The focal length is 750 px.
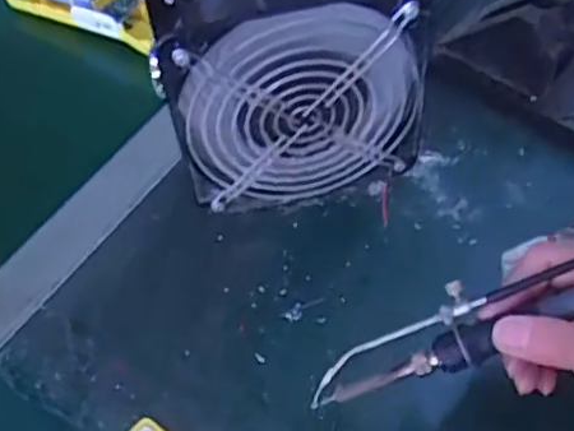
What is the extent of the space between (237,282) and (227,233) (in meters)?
0.037

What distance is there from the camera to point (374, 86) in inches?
17.16

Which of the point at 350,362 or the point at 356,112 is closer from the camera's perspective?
the point at 350,362

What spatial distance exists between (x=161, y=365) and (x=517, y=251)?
0.754 ft

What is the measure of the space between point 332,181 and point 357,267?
62 mm

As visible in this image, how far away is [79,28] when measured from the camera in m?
0.610

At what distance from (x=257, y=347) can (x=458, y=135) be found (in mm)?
211

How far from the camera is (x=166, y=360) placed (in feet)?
1.433

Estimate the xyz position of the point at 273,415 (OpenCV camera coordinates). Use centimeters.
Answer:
(-0.7, 11.2, 41.4)

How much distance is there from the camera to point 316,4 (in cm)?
38.5

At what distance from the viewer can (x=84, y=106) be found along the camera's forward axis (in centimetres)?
131.5

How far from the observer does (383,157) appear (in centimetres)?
48.2

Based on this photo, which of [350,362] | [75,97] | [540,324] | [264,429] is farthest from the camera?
[75,97]

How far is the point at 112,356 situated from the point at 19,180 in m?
1.079

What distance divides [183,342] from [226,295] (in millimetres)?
40

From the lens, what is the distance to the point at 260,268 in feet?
1.549

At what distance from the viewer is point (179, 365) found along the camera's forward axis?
435mm

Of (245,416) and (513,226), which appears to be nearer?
(245,416)

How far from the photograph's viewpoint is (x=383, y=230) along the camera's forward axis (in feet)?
1.580

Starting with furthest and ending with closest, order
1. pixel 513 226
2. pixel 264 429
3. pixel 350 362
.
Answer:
1. pixel 513 226
2. pixel 264 429
3. pixel 350 362

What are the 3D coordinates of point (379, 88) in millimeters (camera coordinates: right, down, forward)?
(53, -72, 440)

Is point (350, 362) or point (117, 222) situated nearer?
point (350, 362)

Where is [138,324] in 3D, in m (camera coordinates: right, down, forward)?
(-0.090, 0.066, 0.453)
